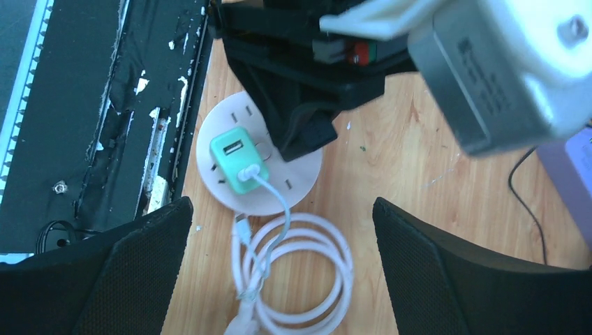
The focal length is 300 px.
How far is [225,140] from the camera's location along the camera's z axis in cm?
18.7

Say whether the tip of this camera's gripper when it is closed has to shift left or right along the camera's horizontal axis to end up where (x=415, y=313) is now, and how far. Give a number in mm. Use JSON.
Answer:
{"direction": "right", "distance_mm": 46}

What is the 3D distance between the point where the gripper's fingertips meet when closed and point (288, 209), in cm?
8.1

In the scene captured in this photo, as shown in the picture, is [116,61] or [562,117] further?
[116,61]

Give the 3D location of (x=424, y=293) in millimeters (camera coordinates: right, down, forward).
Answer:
(40, 38, 90)

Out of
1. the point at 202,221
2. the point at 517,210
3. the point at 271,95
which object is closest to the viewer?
the point at 271,95

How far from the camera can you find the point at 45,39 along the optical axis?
0.241m

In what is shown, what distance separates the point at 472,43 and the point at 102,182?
267mm

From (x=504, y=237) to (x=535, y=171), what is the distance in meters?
0.081

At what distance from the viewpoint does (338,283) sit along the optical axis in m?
0.270

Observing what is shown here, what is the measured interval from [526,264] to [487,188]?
0.280 meters

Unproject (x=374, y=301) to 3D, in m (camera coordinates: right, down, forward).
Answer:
(0.075, 0.126, 0.277)

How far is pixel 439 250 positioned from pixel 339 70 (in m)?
0.071

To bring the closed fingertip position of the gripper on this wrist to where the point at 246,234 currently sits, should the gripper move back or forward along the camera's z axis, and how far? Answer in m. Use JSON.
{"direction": "forward", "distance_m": 0.082}

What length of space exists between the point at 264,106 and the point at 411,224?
0.399ft

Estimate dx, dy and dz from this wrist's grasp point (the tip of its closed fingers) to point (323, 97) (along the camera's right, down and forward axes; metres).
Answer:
(0.019, -0.048, -0.022)

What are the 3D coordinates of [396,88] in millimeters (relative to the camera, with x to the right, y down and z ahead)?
(102, -76, 297)

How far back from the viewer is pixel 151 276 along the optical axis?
107 mm

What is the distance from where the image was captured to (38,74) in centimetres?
23.8

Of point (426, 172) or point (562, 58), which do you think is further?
point (426, 172)

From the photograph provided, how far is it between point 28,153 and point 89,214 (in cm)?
6.6

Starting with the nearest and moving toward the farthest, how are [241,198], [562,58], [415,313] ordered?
[562,58]
[415,313]
[241,198]

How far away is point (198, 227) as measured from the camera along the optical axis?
255 mm

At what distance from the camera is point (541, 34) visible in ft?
0.203

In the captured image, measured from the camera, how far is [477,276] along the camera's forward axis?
0.064 metres

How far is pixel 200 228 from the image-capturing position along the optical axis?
0.837 ft

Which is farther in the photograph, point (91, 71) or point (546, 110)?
point (91, 71)
